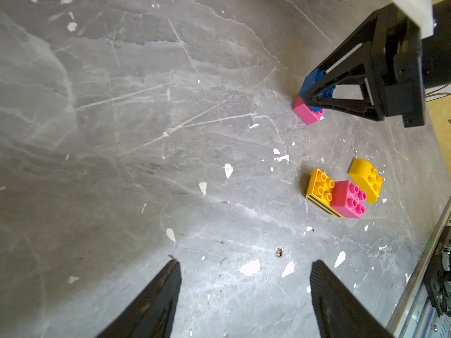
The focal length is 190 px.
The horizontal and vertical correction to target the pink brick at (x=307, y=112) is 0.080 metres right and 0.035 metres up.
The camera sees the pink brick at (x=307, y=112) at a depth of 0.234 metres.
